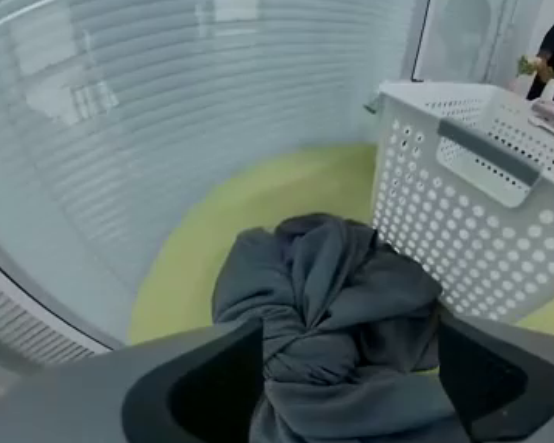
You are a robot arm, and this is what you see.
Query: Is the spot at (x=203, y=20) nearer to the camera than the basket at pixel (x=511, y=240), or the other way round?
Result: the basket at pixel (x=511, y=240)
Query: Is the spot at (x=296, y=67) nearer to the camera than the spot at (x=523, y=301), or the other way round?
Result: the spot at (x=523, y=301)
Query: Is the spot at (x=300, y=44) nearer to the camera than the spot at (x=455, y=92), or the other way round?
Result: the spot at (x=455, y=92)
Query: Is the spot at (x=235, y=154) nearer to the camera than the spot at (x=335, y=137), or the other way round?
Result: the spot at (x=235, y=154)
